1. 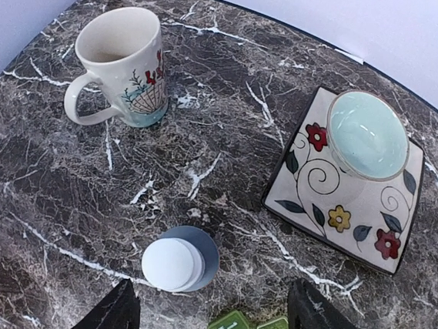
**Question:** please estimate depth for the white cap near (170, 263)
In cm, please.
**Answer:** 13.0 centimetres.

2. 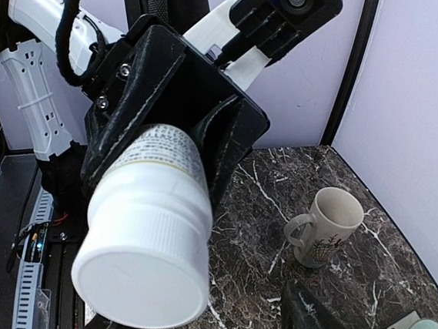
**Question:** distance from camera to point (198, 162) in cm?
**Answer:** 8.2 centimetres.

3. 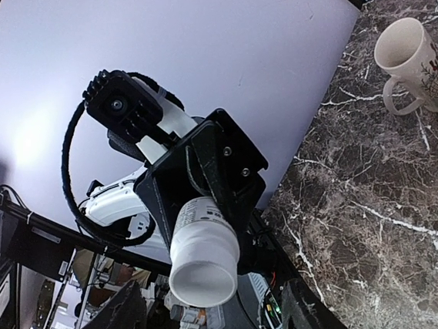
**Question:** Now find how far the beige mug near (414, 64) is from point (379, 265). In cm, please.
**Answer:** 29.3 centimetres.

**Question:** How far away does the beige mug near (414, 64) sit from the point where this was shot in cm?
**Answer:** 26.0 centimetres.

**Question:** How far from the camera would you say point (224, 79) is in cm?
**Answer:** 64.9 centimetres.

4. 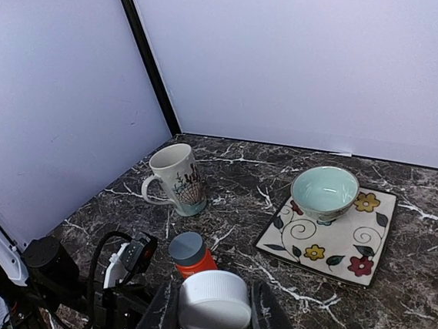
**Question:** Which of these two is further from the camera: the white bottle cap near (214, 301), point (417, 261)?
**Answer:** Point (417, 261).

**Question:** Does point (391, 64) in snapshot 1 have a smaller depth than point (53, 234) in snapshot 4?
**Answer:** Yes.

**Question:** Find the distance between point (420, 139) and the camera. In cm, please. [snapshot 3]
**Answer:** 34.4 centimetres.

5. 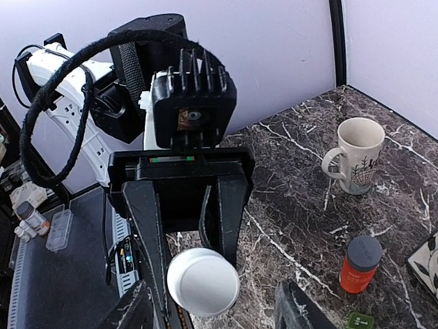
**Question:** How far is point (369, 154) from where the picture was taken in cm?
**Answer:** 41.6 centimetres.

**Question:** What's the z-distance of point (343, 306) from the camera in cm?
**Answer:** 35.5 centimetres.

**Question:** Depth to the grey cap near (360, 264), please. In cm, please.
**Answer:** 30.2 centimetres.

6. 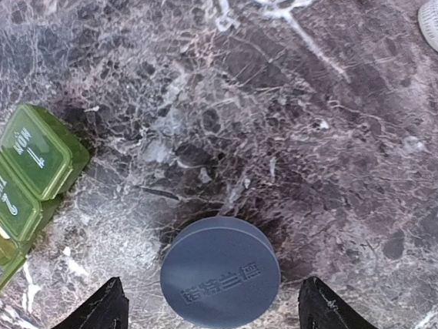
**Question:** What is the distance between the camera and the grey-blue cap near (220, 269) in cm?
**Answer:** 10.2 centimetres.

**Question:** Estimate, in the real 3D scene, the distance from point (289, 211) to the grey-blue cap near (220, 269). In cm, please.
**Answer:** 4.2 centimetres.

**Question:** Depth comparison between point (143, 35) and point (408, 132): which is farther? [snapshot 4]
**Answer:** Point (143, 35).

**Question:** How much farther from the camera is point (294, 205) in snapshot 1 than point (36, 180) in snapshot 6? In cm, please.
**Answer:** 20.6 centimetres.

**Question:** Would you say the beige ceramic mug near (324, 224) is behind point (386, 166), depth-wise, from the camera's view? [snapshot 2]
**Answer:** No.

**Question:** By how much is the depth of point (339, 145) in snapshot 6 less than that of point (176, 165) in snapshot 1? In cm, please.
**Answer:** 21.3 centimetres.

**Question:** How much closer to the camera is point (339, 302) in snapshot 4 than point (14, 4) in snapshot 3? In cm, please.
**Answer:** 15.4 centimetres.

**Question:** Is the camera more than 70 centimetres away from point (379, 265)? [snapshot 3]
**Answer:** No.

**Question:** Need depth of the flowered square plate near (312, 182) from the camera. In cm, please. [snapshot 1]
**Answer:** 31.6 centimetres.

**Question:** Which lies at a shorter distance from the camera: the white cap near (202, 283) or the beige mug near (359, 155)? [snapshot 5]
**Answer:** The white cap.

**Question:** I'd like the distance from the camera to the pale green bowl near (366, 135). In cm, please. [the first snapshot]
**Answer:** 31.0 centimetres.

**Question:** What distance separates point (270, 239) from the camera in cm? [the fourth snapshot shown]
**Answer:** 43.9 centimetres.

